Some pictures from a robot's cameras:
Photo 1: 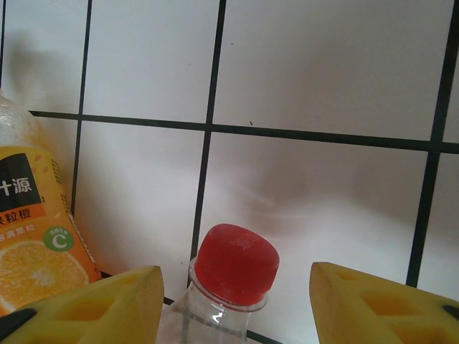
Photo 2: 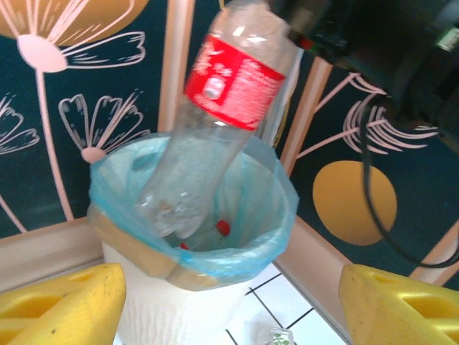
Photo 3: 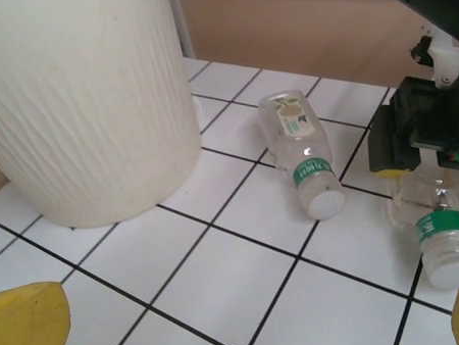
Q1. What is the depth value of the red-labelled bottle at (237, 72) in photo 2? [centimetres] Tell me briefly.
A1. It's about 18.6 centimetres away.

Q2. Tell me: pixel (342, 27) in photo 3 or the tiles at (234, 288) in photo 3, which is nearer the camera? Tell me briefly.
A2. That's the tiles at (234, 288) in photo 3.

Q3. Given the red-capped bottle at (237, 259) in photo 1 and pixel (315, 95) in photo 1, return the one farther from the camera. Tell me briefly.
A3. Pixel (315, 95) in photo 1, by depth.

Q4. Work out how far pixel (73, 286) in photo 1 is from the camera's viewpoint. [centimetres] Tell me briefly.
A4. 14.4 centimetres, roughly.

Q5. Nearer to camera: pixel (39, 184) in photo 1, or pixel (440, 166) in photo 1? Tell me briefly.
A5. It's pixel (440, 166) in photo 1.

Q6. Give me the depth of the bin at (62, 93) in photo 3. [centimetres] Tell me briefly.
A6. The camera is 32.8 centimetres from the bin at (62, 93) in photo 3.

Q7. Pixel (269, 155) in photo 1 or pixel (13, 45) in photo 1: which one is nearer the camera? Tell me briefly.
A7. Pixel (269, 155) in photo 1, I think.

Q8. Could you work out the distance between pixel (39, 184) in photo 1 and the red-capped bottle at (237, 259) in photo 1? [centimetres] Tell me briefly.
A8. Approximately 13.0 centimetres.

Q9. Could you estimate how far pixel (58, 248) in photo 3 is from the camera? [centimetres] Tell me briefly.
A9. About 44.3 centimetres from the camera.

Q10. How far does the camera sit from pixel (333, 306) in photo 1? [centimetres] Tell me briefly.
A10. About 7.4 centimetres from the camera.

